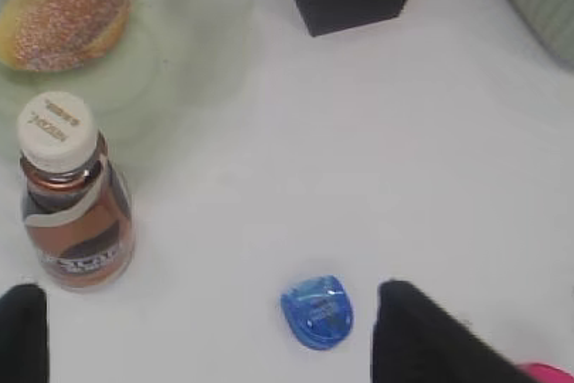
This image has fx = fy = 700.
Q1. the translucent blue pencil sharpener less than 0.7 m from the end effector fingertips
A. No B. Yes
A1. B. Yes

